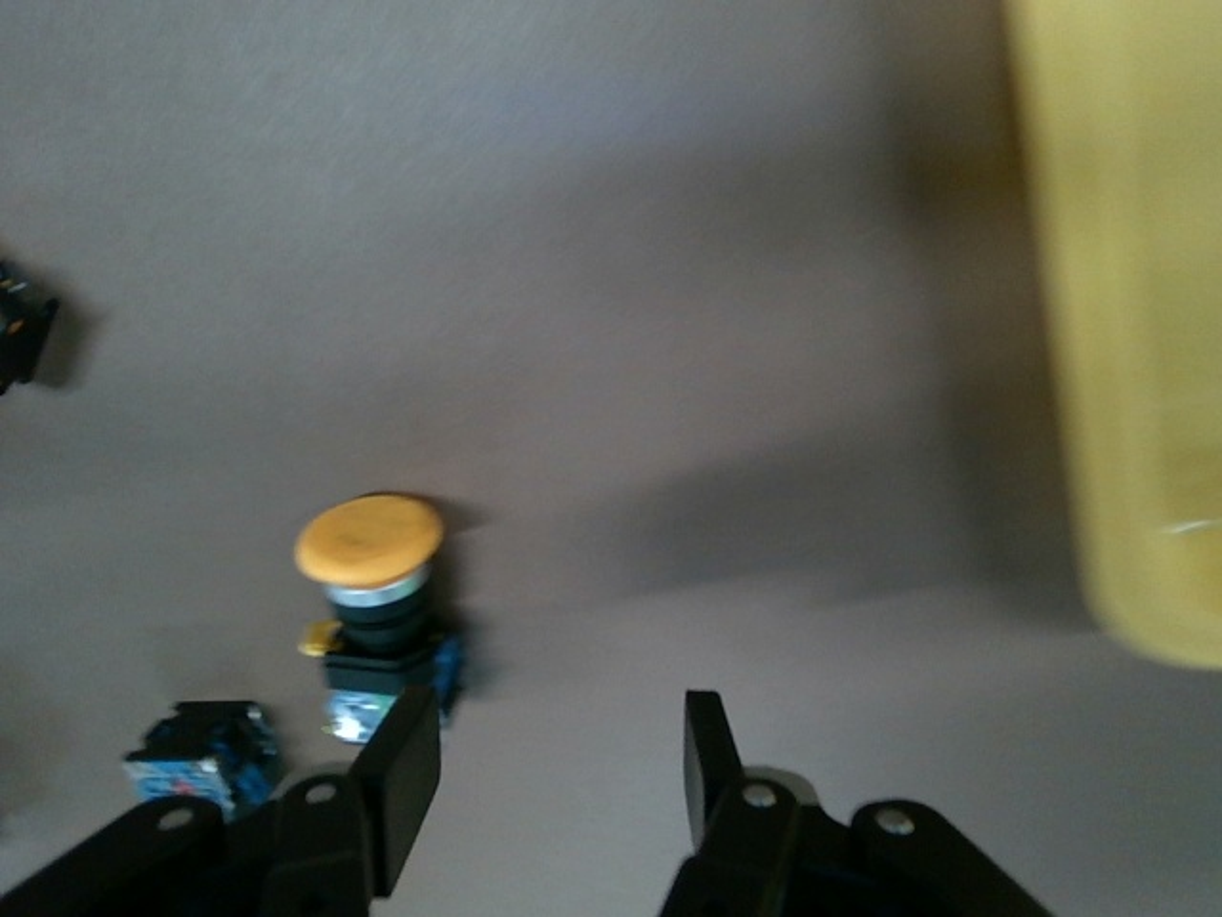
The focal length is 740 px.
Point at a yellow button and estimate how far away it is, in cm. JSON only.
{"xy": [367, 543], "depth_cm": 20.2}
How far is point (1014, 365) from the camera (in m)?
0.184
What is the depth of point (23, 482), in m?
0.240
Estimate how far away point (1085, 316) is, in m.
0.147
